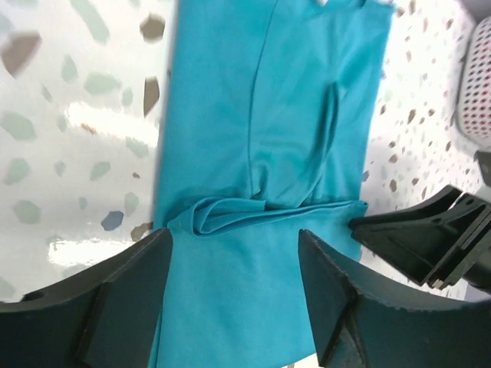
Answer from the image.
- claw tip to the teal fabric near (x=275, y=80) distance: 0.165 meters
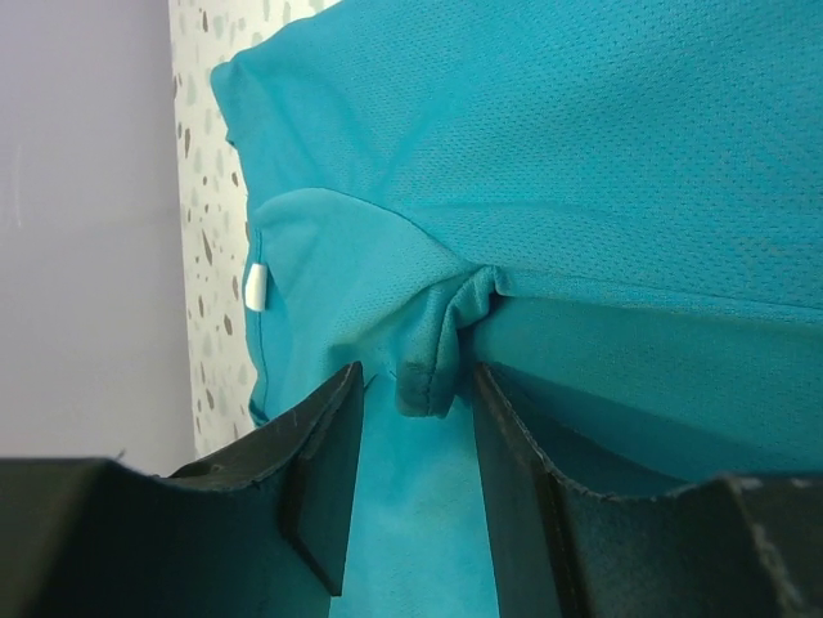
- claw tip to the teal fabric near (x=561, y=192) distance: 0.066 meters
